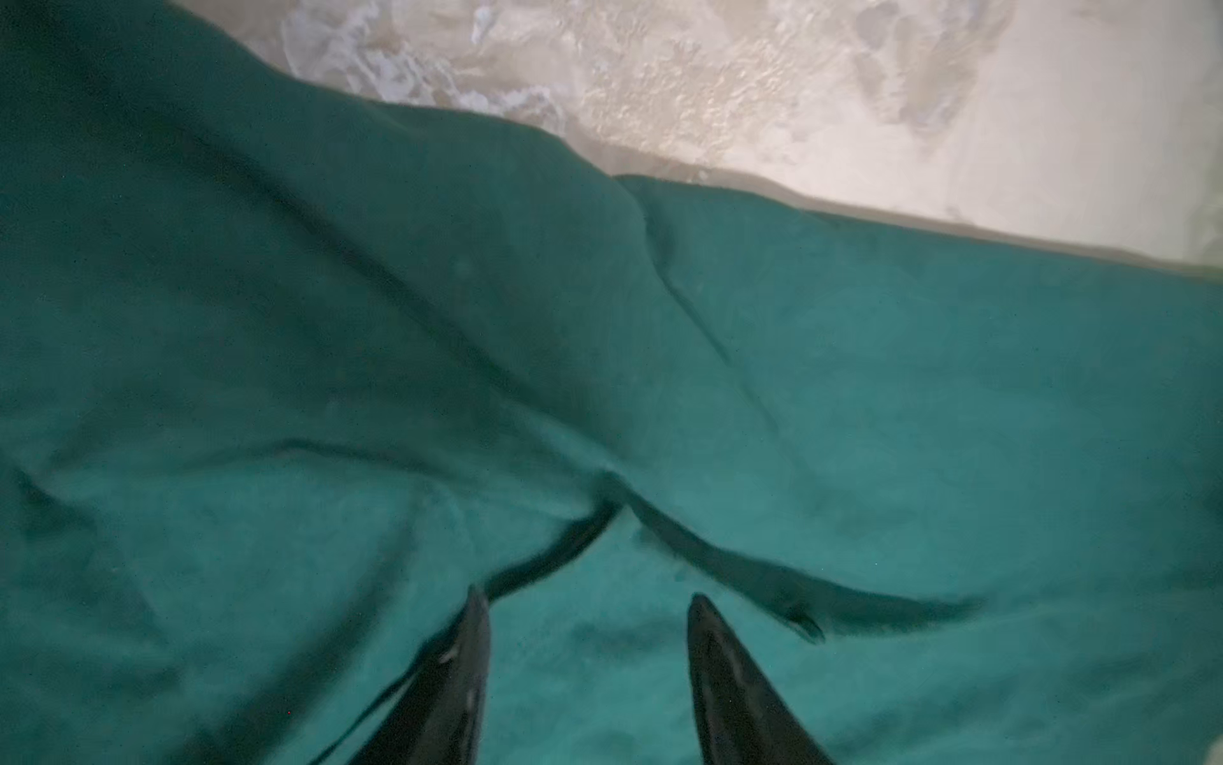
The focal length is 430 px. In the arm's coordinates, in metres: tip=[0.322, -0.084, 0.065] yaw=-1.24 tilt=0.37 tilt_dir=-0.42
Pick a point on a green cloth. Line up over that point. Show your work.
Green cloth: pixel (350, 322)
Going straight down, the gripper lands at: (552, 516)
Error right in the image ≈ -0.052 m
Error up in the image ≈ 0.058 m
Image right, in the arm's axes = (cos(yaw), sin(yaw)) = (cos(-1.24), sin(-1.24)) = (0.325, -0.946)
Image up, in the arm's axes = (-sin(yaw), cos(yaw)) = (0.946, 0.325)
Move = error right × image right + error up × image up = -0.052 × (0.325, -0.946) + 0.058 × (0.946, 0.325) = (0.038, 0.068) m
Target = tip + move = (0.322, -0.084) + (0.038, 0.068) = (0.360, -0.016) m
Distance to move = √(0.038² + 0.068²) = 0.078 m
Lined up to begin with (within 0.02 m)? 0.078 ≥ 0.02, so no
